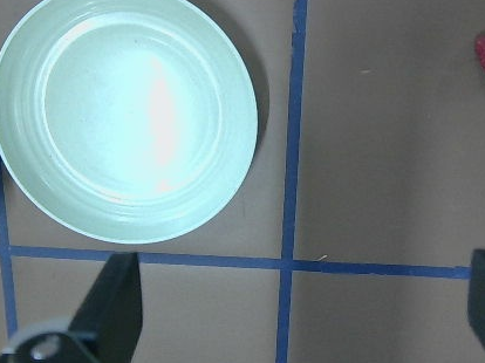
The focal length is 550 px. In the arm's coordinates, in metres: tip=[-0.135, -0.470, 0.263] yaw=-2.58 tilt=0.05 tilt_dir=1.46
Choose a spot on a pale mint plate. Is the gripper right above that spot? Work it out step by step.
Pale mint plate: pixel (123, 117)
Going straight down, the gripper lands at: (298, 97)
Gap right in the image ~ -0.133 m
Gap up in the image ~ -0.012 m
Image right, in the arm's axes = (cos(yaw), sin(yaw)) = (cos(-2.58), sin(-2.58)) = (-0.846, -0.533)
Image up, in the arm's axes = (-sin(yaw), cos(yaw)) = (0.533, -0.846)
Move = gap right * image right + gap up * image up = -0.133 * (-0.846, -0.533) + (-0.012) * (0.533, -0.846) = (0.106, 0.081) m
Goal = tip + move = (-0.135, -0.470) + (0.106, 0.081) = (-0.029, -0.389) m
Distance to move = sqrt(0.106**2 + 0.081**2) = 0.133 m
Lined up (within 0.02 m)? 0.133 >= 0.02, so no
